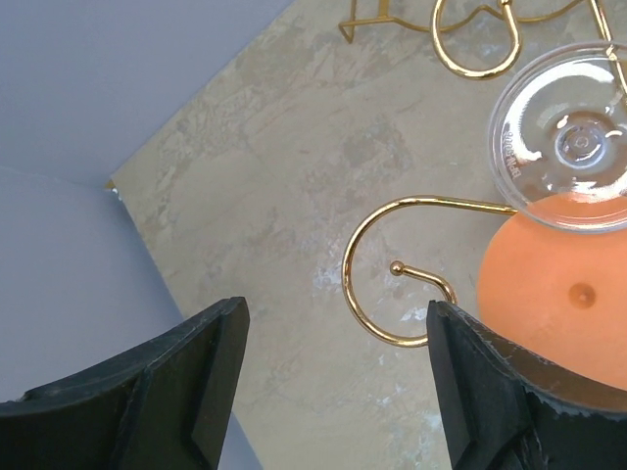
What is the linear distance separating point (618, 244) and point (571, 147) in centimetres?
3.9

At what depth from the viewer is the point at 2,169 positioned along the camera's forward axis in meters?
0.590

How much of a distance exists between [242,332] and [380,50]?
481 mm

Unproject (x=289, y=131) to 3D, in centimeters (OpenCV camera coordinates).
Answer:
(-3.1, -13.8, 57.4)

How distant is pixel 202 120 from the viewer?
2.085 ft

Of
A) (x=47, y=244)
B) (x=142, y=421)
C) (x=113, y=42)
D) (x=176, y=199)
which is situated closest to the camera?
(x=142, y=421)

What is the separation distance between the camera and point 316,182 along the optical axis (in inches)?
21.71

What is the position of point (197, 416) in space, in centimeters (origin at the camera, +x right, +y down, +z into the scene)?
(-2.7, 4.3, 10.3)

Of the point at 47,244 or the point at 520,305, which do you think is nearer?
the point at 520,305

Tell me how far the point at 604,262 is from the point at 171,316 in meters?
0.590

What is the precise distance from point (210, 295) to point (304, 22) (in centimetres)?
39.6

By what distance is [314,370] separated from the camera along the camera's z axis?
0.533m

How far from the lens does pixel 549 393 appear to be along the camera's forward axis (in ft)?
0.211

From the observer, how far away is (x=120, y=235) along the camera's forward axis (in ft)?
2.231

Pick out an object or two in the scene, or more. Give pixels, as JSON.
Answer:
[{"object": "bare gold curl", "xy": [396, 266]}]

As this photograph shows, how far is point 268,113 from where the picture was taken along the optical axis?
59.0 centimetres

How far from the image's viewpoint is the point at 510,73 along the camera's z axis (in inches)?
18.15

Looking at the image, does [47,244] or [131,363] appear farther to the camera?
[47,244]
